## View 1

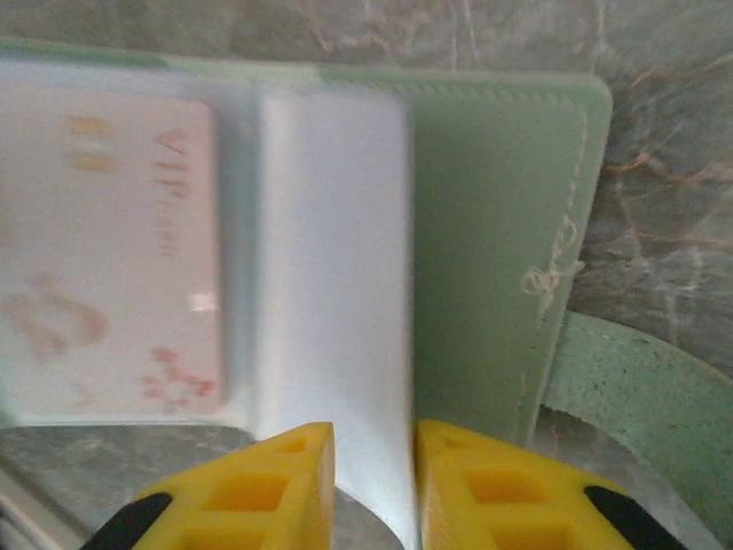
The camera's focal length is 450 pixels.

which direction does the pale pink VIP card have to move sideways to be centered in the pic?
right

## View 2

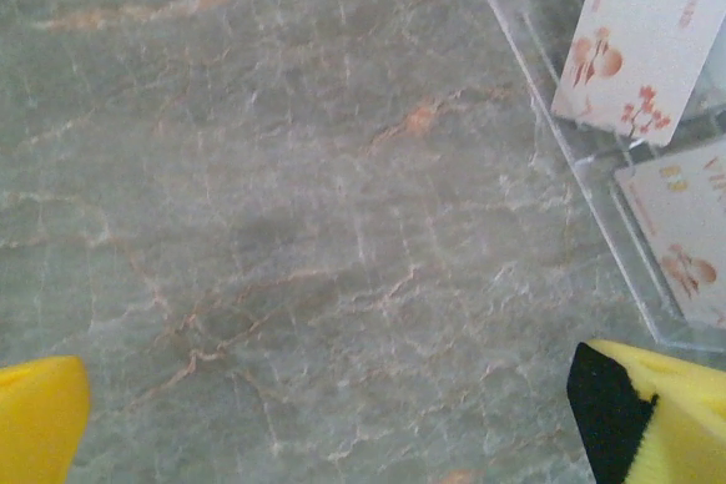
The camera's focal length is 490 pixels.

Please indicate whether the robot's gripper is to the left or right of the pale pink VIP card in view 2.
left

